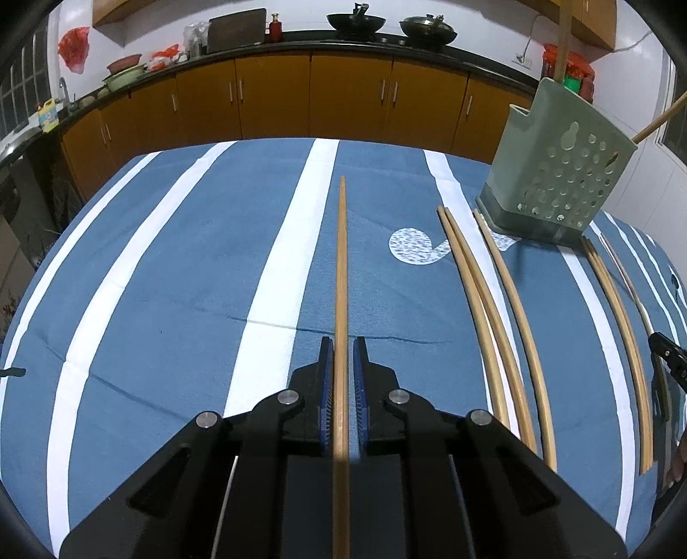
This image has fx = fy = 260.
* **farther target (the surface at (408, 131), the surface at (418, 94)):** the surface at (408, 131)
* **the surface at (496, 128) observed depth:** 42.7 in
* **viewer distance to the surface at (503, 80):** 33.8 in
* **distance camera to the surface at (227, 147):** 10.8 in
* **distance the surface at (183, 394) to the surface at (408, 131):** 55.8 in
